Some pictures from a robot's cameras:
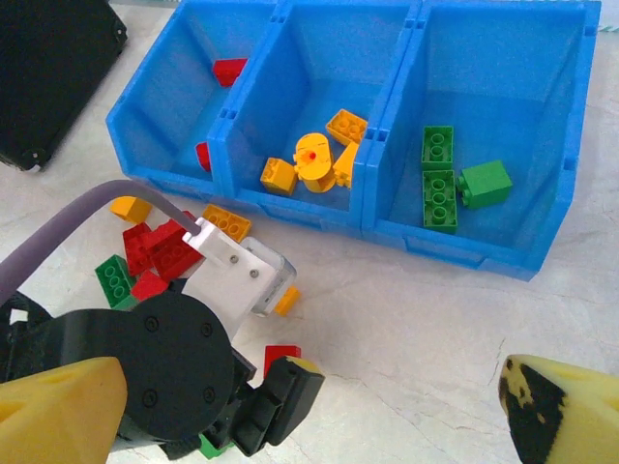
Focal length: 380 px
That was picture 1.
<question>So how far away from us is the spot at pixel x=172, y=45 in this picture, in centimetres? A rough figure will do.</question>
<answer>48 cm</answer>
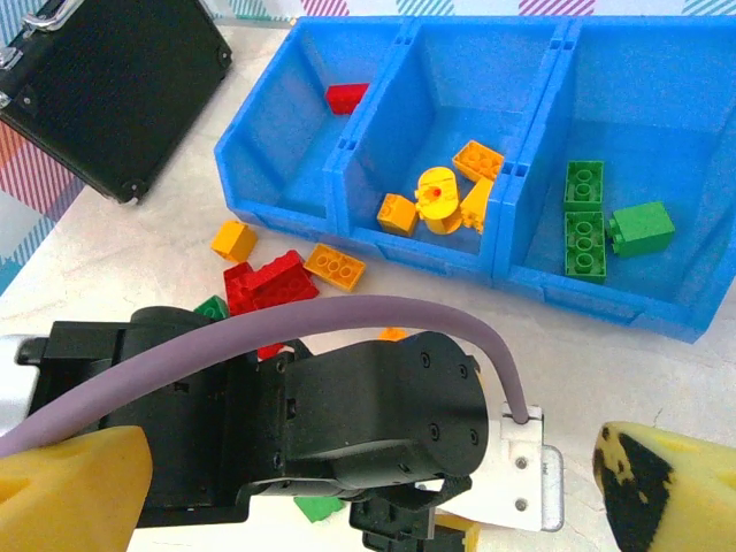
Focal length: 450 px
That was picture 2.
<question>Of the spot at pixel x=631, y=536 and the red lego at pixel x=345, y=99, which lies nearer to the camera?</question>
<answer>the spot at pixel x=631, y=536</answer>
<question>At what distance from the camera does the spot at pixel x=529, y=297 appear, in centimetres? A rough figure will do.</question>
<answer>39 cm</answer>
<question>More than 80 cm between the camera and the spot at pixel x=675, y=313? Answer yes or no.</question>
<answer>no</answer>
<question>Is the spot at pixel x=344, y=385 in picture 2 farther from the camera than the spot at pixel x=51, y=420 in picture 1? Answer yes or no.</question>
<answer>yes</answer>
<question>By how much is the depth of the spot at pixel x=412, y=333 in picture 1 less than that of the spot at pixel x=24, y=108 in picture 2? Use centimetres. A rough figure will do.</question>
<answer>13 cm</answer>
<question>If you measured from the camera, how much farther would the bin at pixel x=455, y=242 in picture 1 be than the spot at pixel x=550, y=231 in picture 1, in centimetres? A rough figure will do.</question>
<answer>5 cm</answer>
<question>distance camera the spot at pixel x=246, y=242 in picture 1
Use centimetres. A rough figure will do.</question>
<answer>26 cm</answer>
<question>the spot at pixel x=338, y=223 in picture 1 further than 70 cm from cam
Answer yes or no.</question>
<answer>no</answer>
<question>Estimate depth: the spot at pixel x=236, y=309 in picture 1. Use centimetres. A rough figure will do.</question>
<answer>24 cm</answer>
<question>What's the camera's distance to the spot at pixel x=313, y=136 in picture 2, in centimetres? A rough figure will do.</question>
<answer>59 cm</answer>
